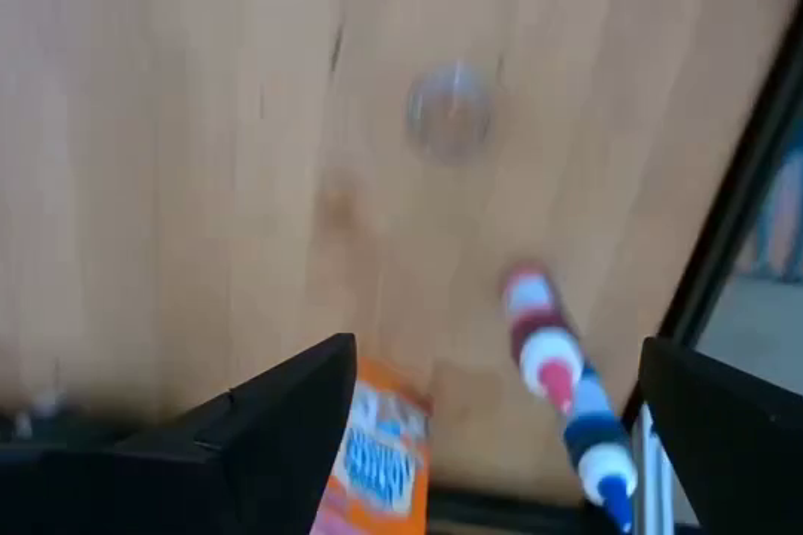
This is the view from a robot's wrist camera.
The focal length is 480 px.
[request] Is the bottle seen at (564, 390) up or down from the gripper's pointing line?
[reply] down
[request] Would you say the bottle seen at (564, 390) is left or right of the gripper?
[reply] right
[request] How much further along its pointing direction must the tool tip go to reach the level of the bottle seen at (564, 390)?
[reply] 8.2 cm
